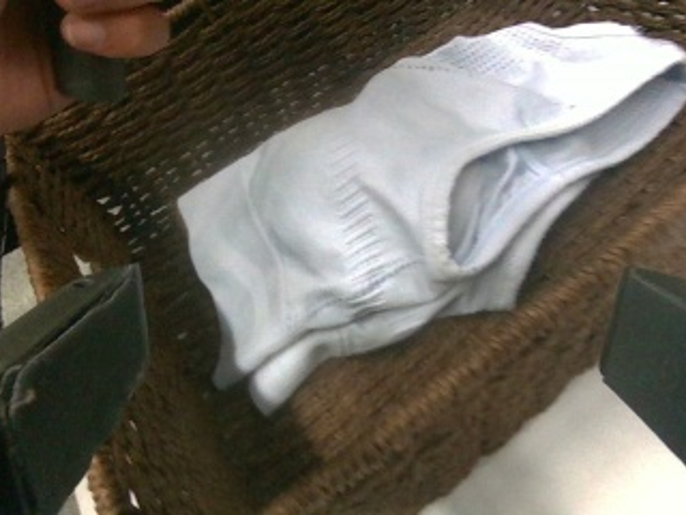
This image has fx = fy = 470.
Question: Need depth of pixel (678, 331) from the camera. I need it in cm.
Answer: About 7.2 centimeters from the camera.

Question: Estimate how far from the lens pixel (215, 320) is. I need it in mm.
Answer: 277 millimeters.

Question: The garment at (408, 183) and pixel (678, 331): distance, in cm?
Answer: About 15.4 centimeters.

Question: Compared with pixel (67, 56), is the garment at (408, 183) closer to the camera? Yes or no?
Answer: No.

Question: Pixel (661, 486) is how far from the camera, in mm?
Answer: Around 193 millimeters.

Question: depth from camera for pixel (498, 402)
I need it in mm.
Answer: 153 millimeters, roughly.

